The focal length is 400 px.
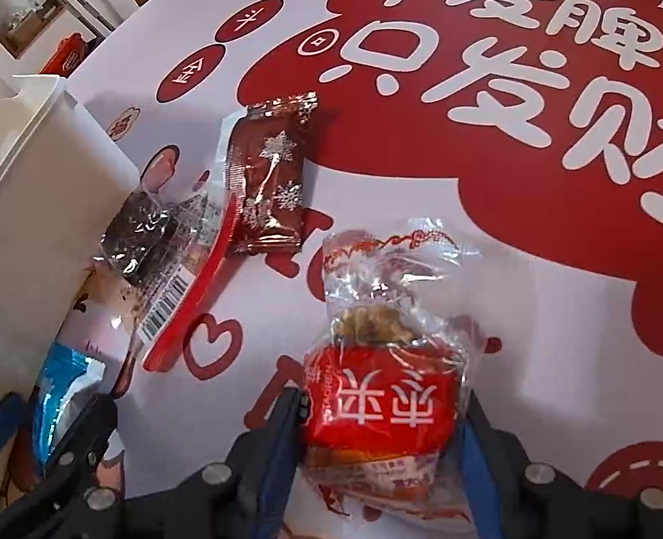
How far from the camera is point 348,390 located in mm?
96

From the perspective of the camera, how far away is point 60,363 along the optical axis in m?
0.17

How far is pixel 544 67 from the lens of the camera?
169 mm

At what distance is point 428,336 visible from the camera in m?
0.10

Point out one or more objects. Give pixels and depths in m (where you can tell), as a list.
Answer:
- dark red snowflake packet [270,183]: 0.170 m
- dark crinkled packet [138,234]: 0.183 m
- bin [2,208]
- red label [381,412]: 0.092 m
- red strip [192,300]: 0.170 m

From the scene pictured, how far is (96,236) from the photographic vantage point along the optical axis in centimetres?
19.9

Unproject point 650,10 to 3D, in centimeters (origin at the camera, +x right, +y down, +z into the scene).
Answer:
(21.3, -19.0, 16.8)

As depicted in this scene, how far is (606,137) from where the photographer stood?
0.14m

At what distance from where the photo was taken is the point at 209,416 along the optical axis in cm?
14.9

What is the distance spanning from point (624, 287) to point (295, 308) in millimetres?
126

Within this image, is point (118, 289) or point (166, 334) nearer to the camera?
point (166, 334)

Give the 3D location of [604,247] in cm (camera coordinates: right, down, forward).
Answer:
(10.1, -1.0, 12.5)

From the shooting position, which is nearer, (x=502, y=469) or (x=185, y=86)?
(x=502, y=469)

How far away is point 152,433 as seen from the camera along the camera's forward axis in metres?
0.15

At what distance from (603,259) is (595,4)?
201mm

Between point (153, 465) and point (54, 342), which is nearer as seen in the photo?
point (153, 465)

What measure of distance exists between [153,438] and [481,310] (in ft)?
0.48

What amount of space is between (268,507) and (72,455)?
9.5 centimetres
